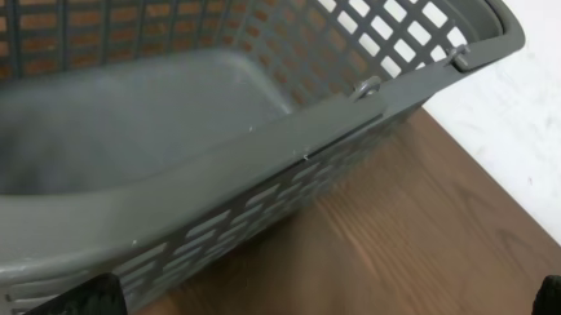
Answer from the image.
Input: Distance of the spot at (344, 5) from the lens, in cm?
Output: The depth is 43.5 centimeters.
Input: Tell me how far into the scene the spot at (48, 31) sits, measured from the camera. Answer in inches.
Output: Looks like 14.9 inches.
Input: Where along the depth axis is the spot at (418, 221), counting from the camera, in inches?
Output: It's about 21.3 inches away.
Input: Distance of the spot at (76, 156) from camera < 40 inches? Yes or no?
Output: Yes
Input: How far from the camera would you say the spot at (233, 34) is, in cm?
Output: The camera is 52.7 centimeters from the spot at (233, 34).
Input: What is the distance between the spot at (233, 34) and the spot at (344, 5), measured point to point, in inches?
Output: Somewhere around 6.1 inches.
